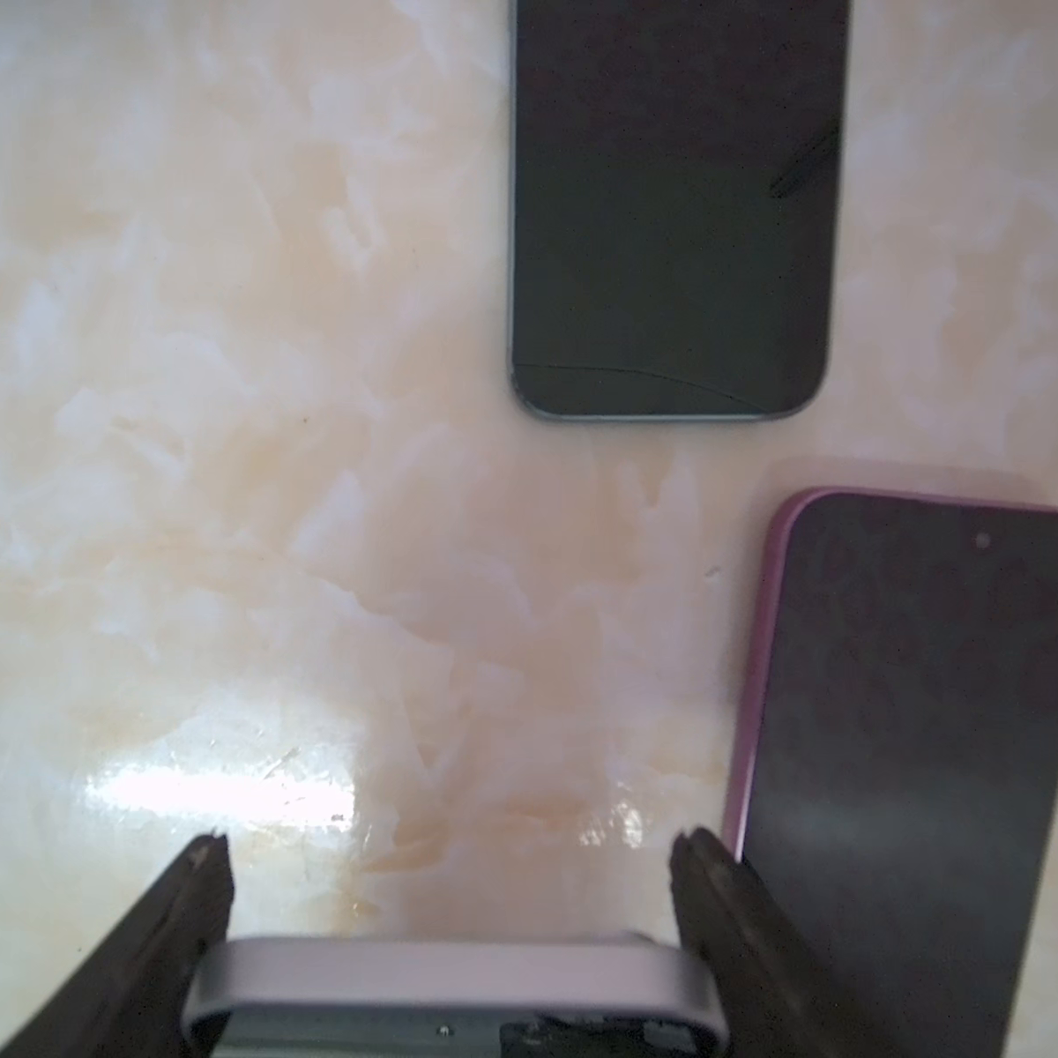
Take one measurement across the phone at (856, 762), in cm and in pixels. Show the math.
True size ≈ 7.2 cm
Opposite edges: (738, 744), (1056, 794)
Size in the image = √((1056 - 738)² + (794 - 744)²) = 322 px
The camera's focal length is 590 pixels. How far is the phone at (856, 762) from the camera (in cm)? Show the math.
Distance = focal length × true size / size in the image = 590 × 7.2 / 322 = 13.2 cm
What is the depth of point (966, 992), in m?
0.141
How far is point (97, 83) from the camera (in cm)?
13.9
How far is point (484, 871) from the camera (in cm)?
15.0
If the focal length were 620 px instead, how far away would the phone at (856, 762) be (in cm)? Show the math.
Distance = focal length × true size / size in the image = 620 × 7.2 / 322 = 13.9 cm
